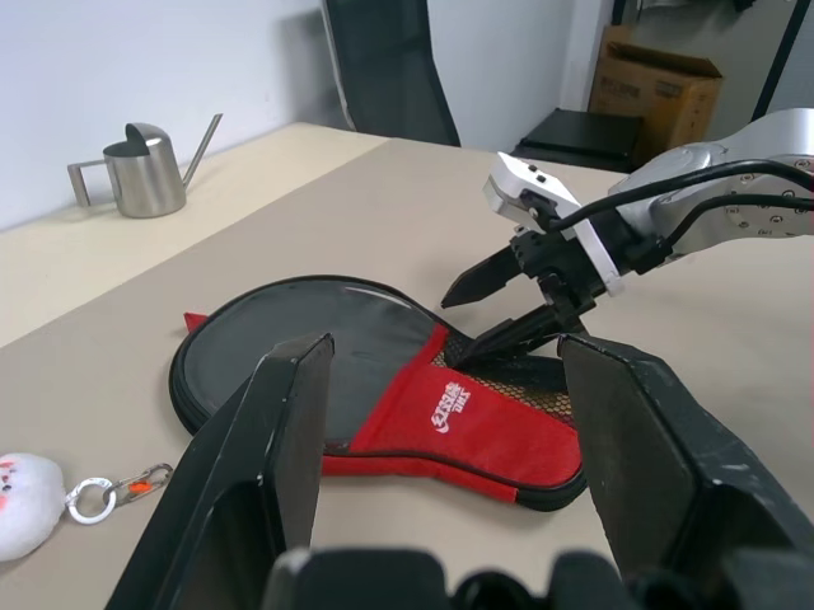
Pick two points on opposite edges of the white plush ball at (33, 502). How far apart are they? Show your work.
Real span ≈ 4.7 cm
Edge pixels: (33, 455), (33, 550)
Span in pixels = 550 − 455 = 95 px
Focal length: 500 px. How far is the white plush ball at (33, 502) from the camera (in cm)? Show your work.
Distance = focal length × real span / span in pixels = 500 × 4.7 / 95 = 24.7 cm
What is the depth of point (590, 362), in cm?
9.0
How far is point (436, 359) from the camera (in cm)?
33.9
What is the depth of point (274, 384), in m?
0.073
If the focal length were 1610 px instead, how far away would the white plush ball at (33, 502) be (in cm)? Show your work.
Distance = focal length × real span / span in pixels = 1610 × 4.7 / 95 = 79.7 cm
